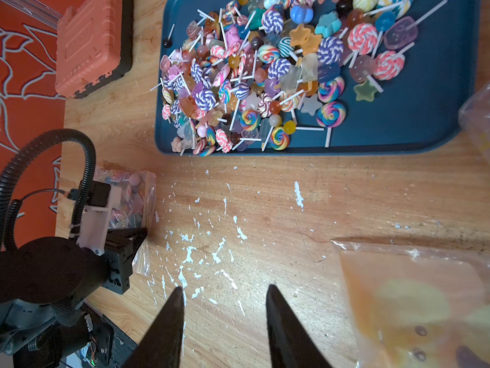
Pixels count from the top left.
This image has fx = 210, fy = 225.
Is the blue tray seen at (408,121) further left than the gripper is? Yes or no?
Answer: no
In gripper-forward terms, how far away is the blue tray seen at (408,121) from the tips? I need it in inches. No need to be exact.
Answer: 5
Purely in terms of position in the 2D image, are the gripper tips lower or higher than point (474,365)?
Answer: higher
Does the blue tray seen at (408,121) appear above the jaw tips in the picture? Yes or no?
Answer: yes
